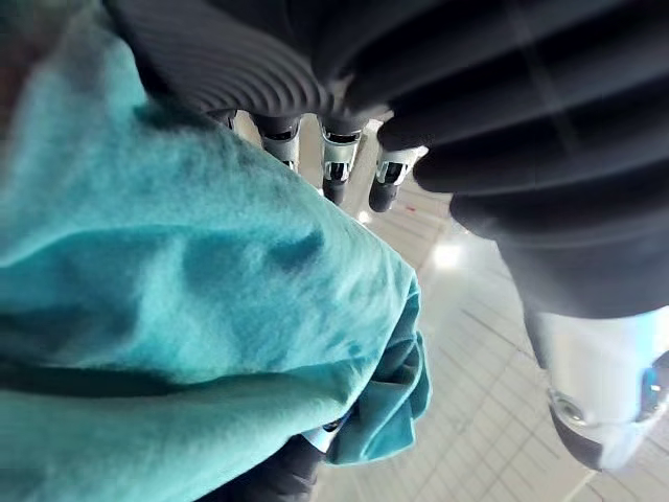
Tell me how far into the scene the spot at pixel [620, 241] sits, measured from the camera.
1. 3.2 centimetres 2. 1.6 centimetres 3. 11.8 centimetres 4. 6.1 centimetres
4. 6.1 centimetres
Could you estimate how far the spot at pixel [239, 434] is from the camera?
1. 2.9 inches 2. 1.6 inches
1. 2.9 inches
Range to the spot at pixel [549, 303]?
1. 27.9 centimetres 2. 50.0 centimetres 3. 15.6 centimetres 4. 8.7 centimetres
4. 8.7 centimetres
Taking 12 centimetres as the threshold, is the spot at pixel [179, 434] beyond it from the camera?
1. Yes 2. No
2. No
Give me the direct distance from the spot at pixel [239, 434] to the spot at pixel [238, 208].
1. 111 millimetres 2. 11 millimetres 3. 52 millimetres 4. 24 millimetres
3. 52 millimetres
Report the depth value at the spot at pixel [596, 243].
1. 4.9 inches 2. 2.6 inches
2. 2.6 inches
